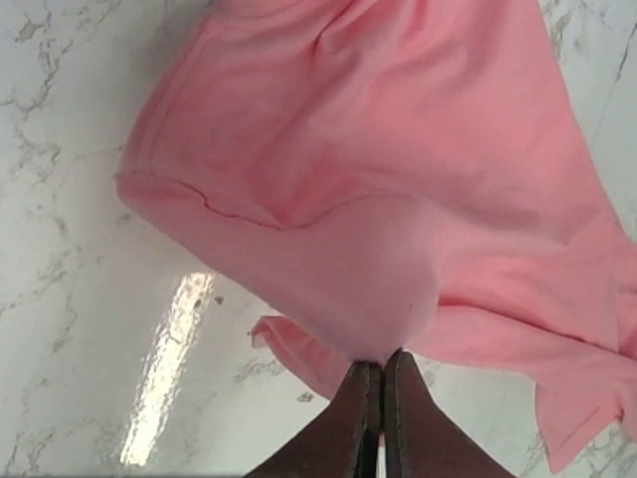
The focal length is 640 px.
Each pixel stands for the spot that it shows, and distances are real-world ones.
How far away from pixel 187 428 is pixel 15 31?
21.5 cm

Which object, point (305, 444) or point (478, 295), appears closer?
point (305, 444)

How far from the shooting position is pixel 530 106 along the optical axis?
16.78 inches

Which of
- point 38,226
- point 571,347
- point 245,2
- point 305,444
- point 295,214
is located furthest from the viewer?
point 571,347

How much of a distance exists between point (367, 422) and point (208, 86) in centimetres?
27.7

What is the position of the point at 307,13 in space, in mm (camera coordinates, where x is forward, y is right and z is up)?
(354, -5, 121)

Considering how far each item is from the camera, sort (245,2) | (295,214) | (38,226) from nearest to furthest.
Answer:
(38,226) < (245,2) < (295,214)

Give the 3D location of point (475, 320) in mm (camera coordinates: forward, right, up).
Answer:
(431, 110, -56)

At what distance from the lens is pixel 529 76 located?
0.422m

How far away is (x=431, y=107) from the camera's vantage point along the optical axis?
0.397 m

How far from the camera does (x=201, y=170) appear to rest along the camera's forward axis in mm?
348

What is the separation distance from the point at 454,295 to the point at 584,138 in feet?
0.541

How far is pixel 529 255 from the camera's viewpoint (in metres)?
0.451

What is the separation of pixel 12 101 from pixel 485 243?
28.6 centimetres

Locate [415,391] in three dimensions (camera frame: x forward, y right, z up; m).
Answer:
(0.111, 0.017, -0.027)

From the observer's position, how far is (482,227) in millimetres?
423

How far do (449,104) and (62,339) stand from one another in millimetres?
260

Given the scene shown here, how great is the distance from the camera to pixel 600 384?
19.94 inches

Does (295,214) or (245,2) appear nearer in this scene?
(245,2)

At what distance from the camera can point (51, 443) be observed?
1.083ft

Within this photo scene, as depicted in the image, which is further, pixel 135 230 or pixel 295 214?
pixel 295 214

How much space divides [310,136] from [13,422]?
211 millimetres

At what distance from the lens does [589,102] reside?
46.5 cm
